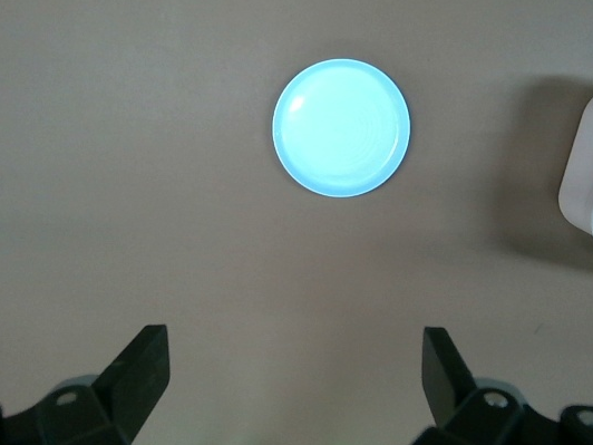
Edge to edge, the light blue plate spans 18.5 centimeters.
